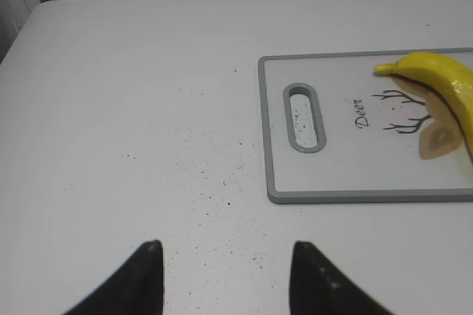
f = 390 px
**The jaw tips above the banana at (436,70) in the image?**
No.

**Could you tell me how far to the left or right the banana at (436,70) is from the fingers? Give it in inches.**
I'd say 9.6 inches right.

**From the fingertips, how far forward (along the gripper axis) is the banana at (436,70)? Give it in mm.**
Roughly 365 millimetres ahead of the tips.

